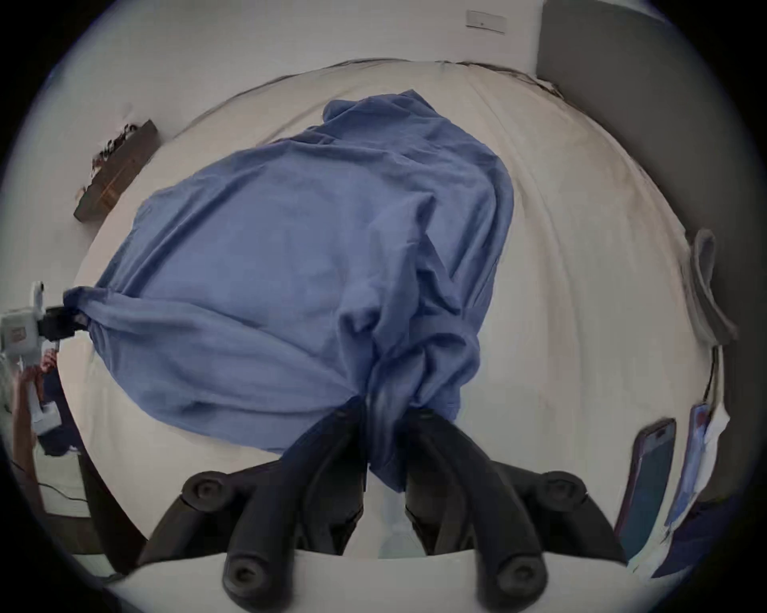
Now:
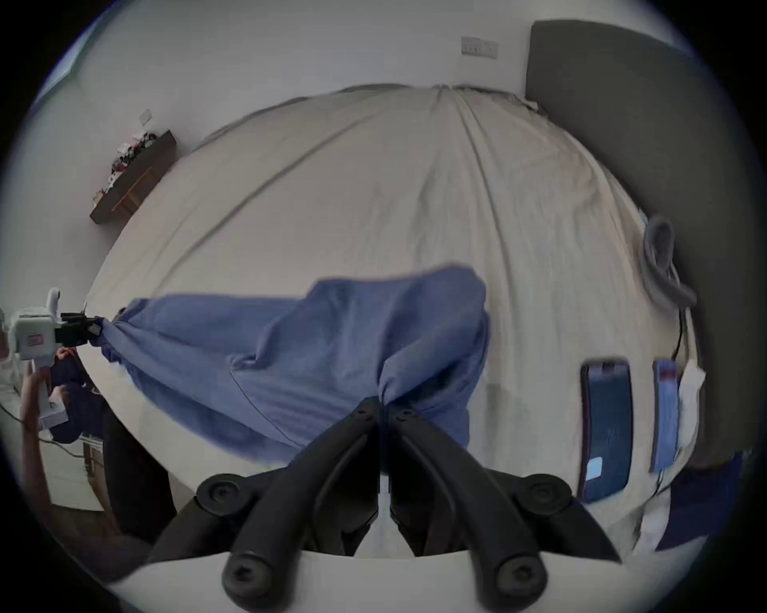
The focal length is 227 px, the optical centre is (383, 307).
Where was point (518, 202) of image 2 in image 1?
[565, 193]
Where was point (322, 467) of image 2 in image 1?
on the gripper
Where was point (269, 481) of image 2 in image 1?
on the gripper
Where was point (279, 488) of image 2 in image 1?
on the gripper
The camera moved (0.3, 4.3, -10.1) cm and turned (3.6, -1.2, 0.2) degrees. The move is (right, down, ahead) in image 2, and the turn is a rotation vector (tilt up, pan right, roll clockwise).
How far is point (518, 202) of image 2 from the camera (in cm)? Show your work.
In image 1: (565, 193)
Lens distortion: too large to triangulate
Estimated depth ≈ 28.9 cm
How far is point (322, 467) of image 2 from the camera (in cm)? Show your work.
In image 1: it moves with the camera, so can't triangulate
Estimated depth ≈ 5.8 cm
